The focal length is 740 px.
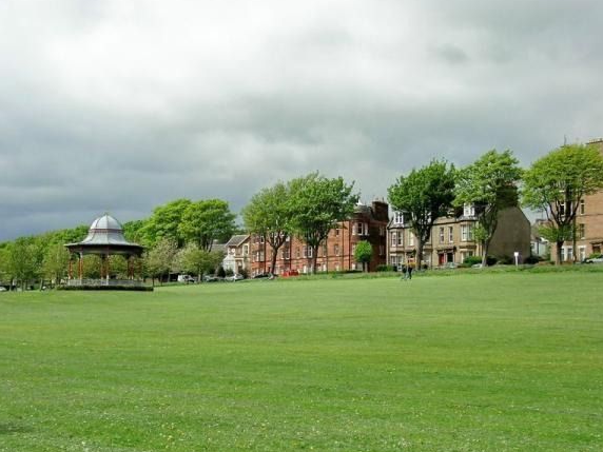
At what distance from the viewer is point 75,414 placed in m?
14.0

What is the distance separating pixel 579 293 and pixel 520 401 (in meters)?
39.6

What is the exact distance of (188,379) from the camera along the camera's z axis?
741 inches

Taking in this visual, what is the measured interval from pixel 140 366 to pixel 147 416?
7706mm

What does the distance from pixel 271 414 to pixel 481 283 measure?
56059 mm

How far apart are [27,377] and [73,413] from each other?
528 cm

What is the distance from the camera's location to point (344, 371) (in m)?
20.4

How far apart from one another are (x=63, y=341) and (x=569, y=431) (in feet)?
67.5

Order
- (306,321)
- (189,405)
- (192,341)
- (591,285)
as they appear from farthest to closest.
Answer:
(591,285), (306,321), (192,341), (189,405)

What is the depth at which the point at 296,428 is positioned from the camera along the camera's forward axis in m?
13.1

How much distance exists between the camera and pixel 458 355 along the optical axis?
2394cm

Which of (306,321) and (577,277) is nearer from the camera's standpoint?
(306,321)

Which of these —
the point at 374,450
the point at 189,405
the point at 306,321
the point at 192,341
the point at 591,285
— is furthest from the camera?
the point at 591,285

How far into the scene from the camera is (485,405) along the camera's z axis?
15677mm

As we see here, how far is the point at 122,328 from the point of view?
116ft

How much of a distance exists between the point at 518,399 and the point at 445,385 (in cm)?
224

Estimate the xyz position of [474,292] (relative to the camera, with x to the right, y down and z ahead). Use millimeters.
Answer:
(13813, 5296, 59002)

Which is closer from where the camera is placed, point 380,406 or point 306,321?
point 380,406

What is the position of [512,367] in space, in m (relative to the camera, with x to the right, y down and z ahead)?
(6.07, 4.06, 21.27)

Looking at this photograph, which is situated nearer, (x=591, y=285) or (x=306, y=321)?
(x=306, y=321)

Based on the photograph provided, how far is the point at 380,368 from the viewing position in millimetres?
21083

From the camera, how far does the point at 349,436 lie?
12.5 meters

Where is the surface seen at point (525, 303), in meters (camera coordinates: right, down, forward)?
(14.37, 5.01, 47.54)
